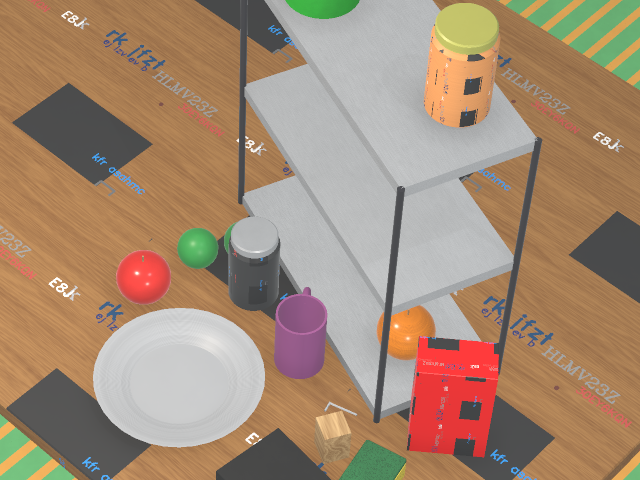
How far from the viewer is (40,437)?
8.651 feet

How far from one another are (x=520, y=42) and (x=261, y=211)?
1.766 ft

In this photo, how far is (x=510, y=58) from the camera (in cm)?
311.1

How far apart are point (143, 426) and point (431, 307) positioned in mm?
430

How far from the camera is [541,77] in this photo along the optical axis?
3088 mm

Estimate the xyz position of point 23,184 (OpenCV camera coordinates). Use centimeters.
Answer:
(-42.3, -7.9, 291.0)

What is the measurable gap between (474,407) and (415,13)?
0.497 metres

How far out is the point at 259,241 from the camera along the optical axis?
2693 millimetres

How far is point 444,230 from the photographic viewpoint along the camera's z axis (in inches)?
101.30

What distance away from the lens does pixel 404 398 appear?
267.6 cm

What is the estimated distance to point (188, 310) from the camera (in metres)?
2.751

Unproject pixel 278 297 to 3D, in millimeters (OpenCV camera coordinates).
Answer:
(-57, 79, 2797)

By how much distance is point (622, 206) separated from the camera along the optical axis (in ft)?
9.606

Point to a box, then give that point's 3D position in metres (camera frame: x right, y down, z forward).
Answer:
[452,396], at (0.165, 0.195, 2.544)

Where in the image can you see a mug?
(300, 335)

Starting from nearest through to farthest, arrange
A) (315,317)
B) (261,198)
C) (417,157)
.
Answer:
(417,157) < (315,317) < (261,198)

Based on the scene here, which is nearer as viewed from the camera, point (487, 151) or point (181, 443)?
point (487, 151)

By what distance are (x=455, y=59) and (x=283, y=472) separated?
61.0 centimetres

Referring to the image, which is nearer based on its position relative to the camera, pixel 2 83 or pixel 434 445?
pixel 434 445
